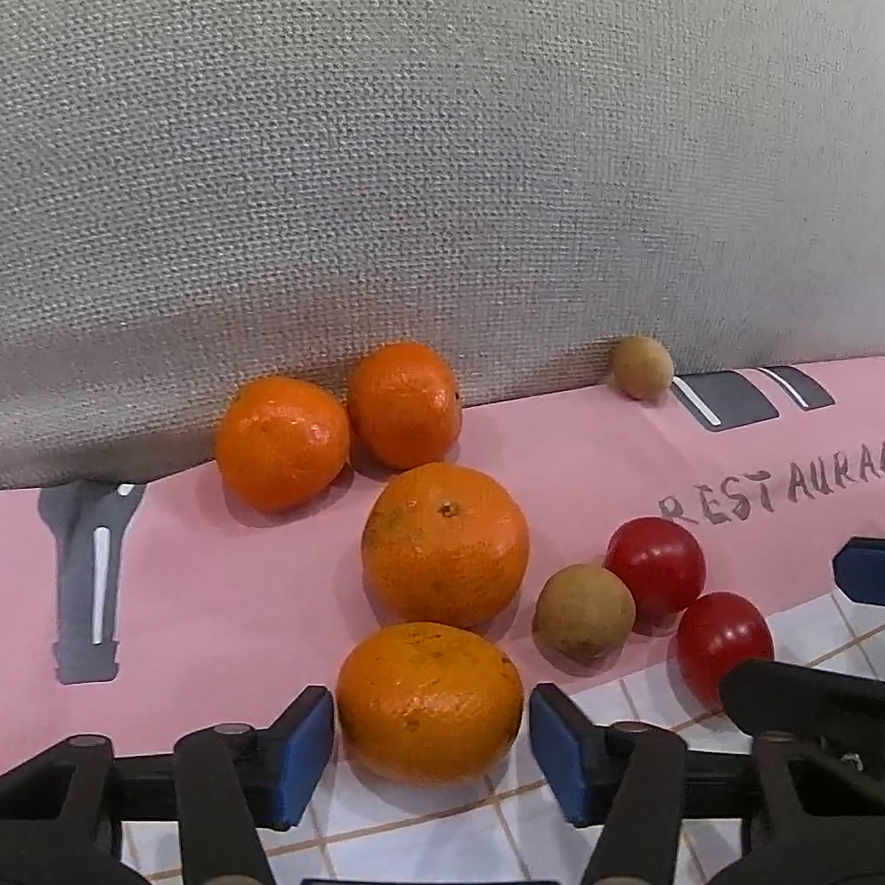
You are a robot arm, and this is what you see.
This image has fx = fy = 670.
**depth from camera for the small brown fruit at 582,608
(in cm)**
Roughly 18 centimetres.

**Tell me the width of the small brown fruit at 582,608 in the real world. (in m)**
It's about 0.03 metres across.

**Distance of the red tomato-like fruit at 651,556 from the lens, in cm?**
About 19 centimetres from the camera.

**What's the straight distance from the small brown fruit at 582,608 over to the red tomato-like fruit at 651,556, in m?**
Roughly 0.03 metres in a straight line.

